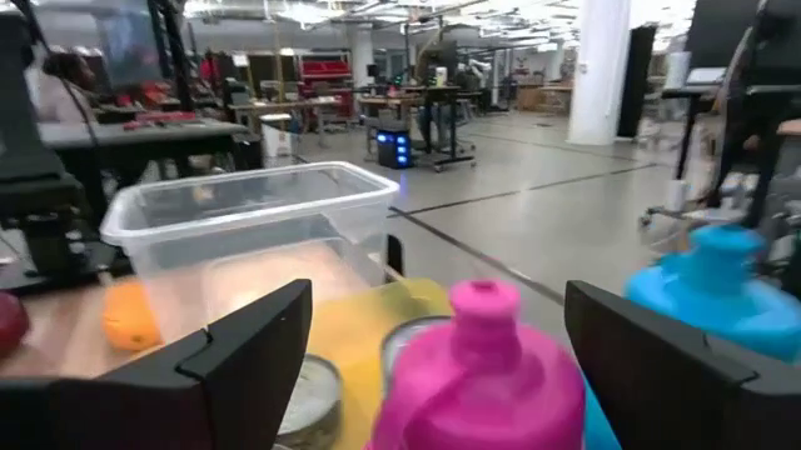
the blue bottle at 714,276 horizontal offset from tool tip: right 8.6 cm
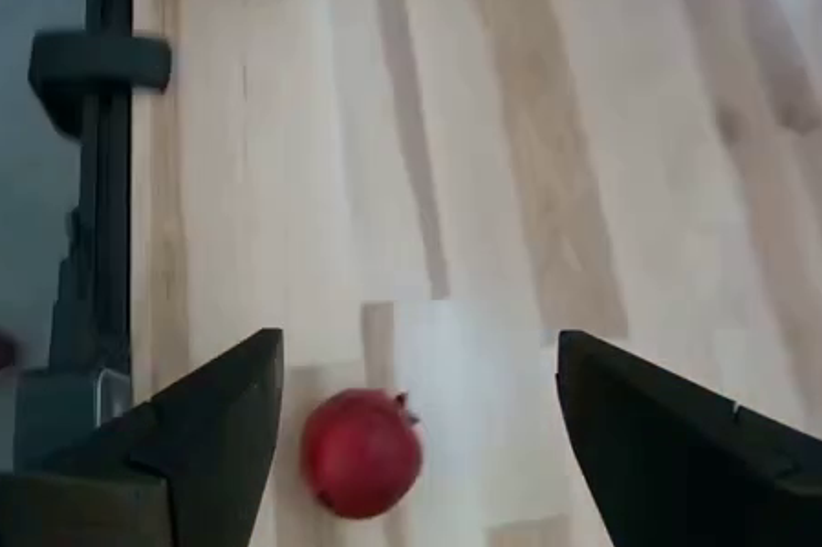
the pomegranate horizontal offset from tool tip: left 1.0 cm
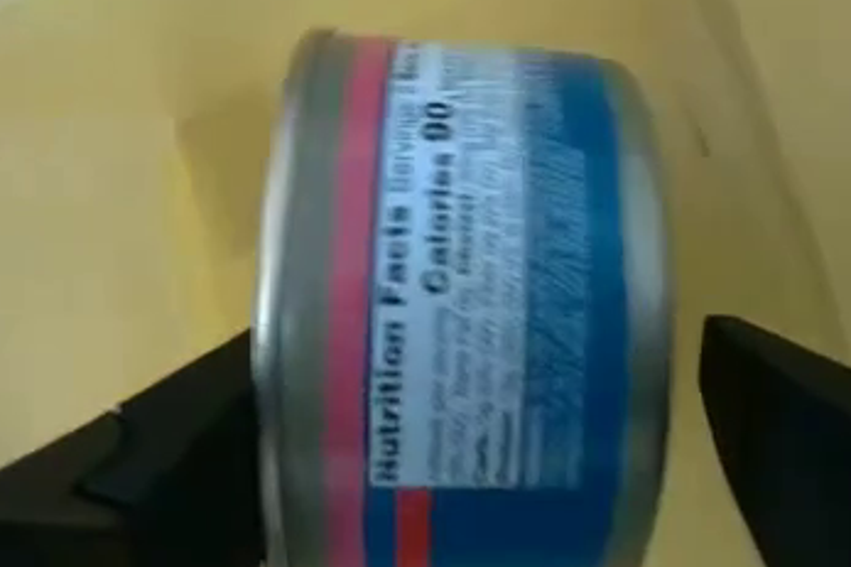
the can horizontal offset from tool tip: left 0.7 cm
